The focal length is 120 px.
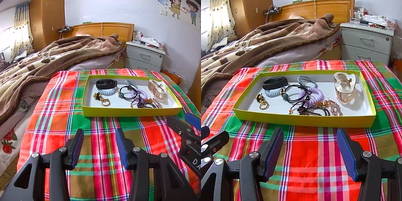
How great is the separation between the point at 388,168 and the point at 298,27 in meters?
1.199

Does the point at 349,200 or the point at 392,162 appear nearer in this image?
the point at 392,162

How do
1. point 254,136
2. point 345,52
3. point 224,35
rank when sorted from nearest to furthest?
point 254,136 → point 345,52 → point 224,35

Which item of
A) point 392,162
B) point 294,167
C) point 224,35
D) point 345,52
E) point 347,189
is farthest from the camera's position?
point 224,35

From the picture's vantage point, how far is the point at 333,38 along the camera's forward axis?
2.731 feet

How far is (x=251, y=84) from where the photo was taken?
0.305m

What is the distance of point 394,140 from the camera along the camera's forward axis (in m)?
0.160

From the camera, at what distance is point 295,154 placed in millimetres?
178

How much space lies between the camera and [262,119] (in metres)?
0.228

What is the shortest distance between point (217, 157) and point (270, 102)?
171 mm

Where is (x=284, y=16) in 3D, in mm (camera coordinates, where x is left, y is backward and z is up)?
(273, -1527, 1264)

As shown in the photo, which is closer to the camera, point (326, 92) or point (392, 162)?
point (392, 162)

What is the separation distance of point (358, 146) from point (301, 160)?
0.367ft

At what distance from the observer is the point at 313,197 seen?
0.409 feet

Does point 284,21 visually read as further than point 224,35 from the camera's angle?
No

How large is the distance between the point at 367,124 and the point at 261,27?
59.97 inches

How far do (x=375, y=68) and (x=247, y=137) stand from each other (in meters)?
0.412

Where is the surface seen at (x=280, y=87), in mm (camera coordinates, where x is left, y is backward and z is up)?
(52, -298, 33)

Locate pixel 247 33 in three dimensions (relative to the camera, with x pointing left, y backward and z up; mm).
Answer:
(932, -1713, 1119)

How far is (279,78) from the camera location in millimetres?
325

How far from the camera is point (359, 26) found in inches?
27.02

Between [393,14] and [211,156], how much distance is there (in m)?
1.436

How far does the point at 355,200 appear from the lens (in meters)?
0.110
